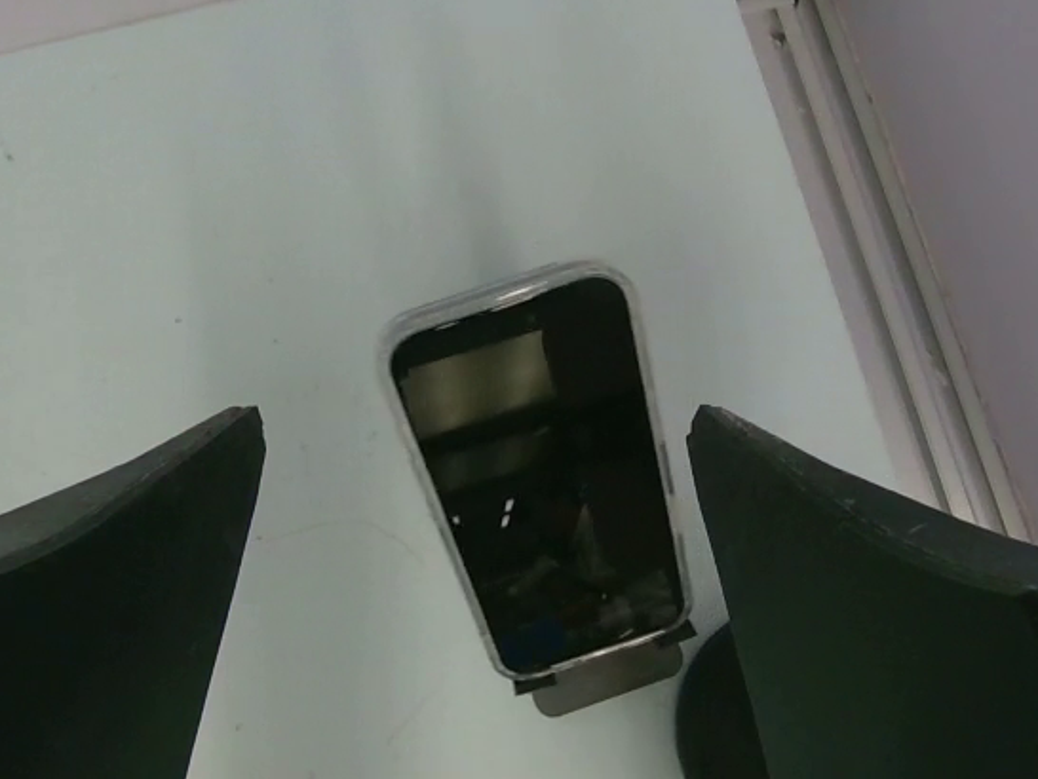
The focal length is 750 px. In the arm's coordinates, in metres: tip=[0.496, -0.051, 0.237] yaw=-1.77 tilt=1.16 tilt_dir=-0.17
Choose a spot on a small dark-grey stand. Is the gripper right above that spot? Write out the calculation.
Small dark-grey stand: pixel (595, 688)
Going straight down, the gripper lands at: (494, 459)
Offset right in the picture ~ 0.037 m
Offset up in the picture ~ -0.087 m
Picture right, in the arm's axes = (cos(yaw), sin(yaw)) = (cos(-1.77), sin(-1.77)) = (-0.198, -0.980)
Picture up, in the arm's axes = (-sin(yaw), cos(yaw)) = (0.980, -0.198)
Move = offset right * picture right + offset up * picture up = 0.037 * (-0.198, -0.980) + (-0.087) * (0.980, -0.198) = (-0.093, -0.019) m
New position = tip + move = (0.496, -0.051) + (-0.093, -0.019) = (0.403, -0.070) m
Distance to move = sqrt((-0.093)**2 + (-0.019)**2) = 0.095 m
Lined up (within 0.02 m)? 0.095 >= 0.02, so no
